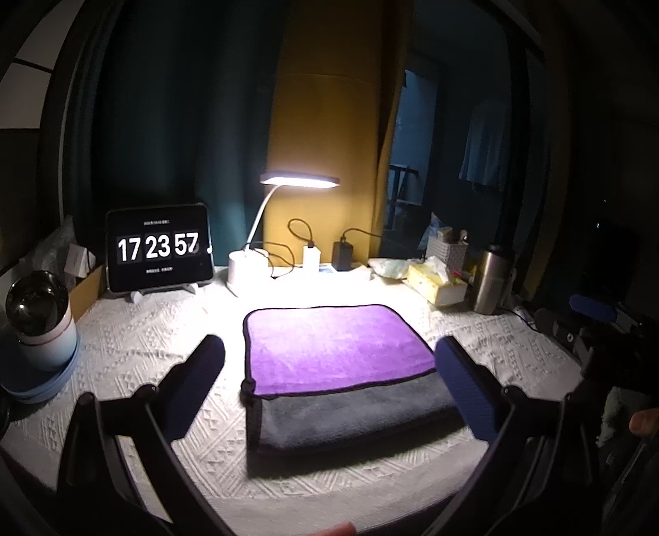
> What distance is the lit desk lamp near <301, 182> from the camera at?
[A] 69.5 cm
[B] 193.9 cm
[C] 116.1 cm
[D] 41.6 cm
[D] 41.6 cm
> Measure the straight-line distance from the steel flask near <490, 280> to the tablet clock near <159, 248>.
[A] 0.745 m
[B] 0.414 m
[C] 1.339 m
[A] 0.745 m
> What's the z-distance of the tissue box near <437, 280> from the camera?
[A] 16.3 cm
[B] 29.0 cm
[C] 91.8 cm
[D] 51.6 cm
[D] 51.6 cm
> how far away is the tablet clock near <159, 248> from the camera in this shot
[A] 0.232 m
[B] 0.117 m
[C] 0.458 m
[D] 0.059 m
[C] 0.458 m
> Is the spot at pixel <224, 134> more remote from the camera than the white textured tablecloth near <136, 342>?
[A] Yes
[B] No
[A] Yes
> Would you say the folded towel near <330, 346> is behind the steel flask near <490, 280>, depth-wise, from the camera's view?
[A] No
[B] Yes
[A] No
